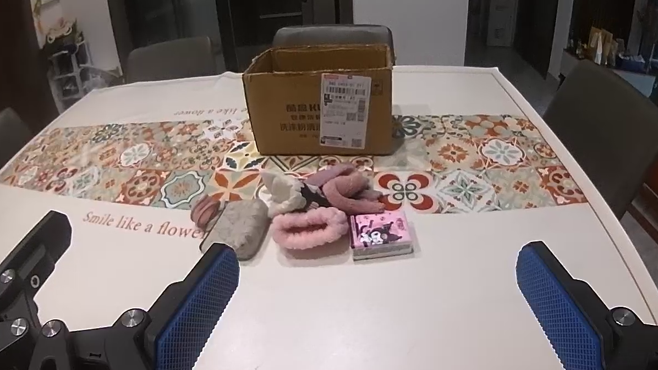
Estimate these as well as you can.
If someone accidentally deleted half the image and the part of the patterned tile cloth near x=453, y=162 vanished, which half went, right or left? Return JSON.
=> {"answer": "right"}
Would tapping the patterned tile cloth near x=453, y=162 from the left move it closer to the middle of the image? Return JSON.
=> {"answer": "no"}
